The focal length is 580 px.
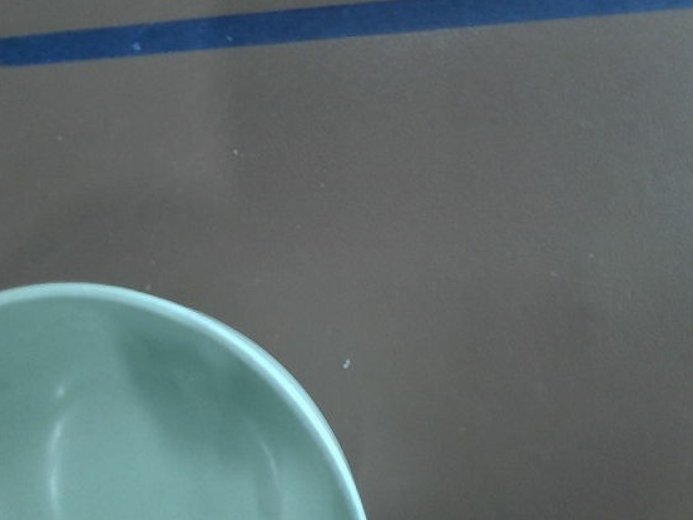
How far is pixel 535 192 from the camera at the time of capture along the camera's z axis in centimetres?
16.9

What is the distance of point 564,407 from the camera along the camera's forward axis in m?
0.168

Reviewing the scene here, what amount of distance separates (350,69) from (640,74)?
0.272 ft

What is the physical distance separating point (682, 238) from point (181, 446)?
15.8cm

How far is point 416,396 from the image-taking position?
172 mm

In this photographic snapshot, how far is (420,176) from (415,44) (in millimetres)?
39

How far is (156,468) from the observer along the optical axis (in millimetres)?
174

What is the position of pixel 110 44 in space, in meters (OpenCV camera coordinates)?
(-0.075, -0.068, 0.183)

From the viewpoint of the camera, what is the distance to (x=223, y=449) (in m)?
0.173

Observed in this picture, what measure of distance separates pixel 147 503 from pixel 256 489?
3.3 cm

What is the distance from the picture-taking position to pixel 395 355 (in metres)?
0.173

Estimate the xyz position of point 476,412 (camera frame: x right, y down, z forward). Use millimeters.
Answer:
(38, 45, 171)

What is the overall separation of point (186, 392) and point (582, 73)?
149 mm

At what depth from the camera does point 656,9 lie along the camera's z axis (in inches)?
6.49

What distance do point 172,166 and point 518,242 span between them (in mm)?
108

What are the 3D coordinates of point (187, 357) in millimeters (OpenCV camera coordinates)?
(-48, 29, 172)

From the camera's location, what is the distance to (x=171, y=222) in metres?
0.181

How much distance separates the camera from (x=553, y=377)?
168 millimetres
